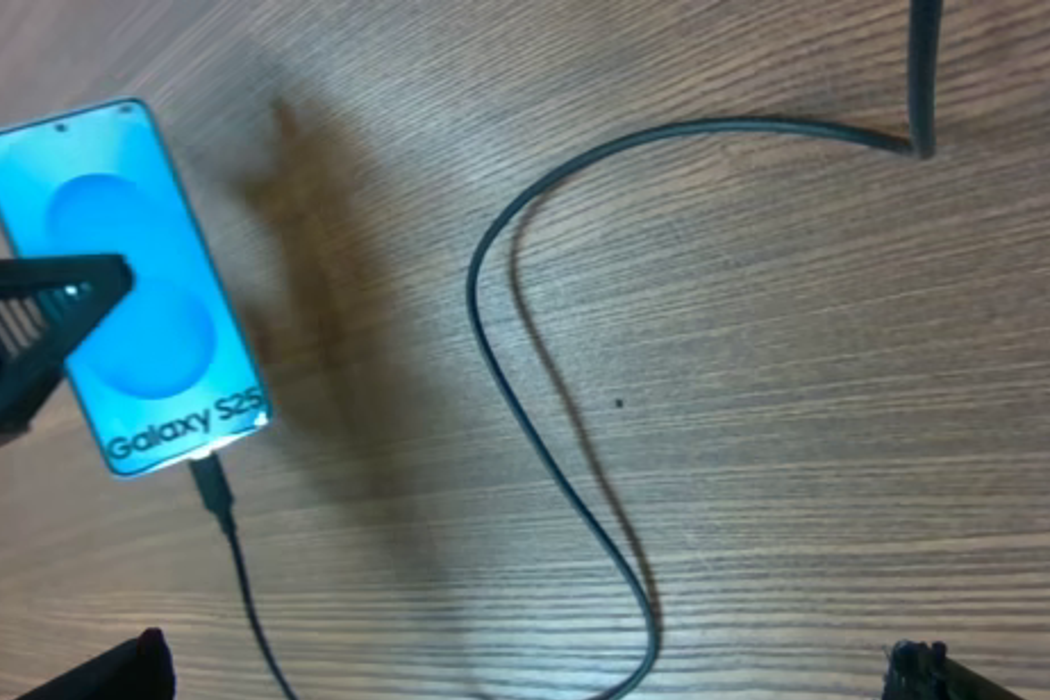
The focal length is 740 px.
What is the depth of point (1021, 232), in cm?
19.6
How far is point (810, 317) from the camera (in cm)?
22.9
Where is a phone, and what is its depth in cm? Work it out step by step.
Pixel: (78, 178)
Opposite edges: (53, 116), (195, 456)
Apparent span = √((195 - 53)² + (456 - 116)²) = 368 px
Physical span ≈ 14.4 cm
Distance from the camera = focal length · physical span / apparent span = 740 · 14.4 / 368 = 29.0 cm
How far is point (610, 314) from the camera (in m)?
0.26
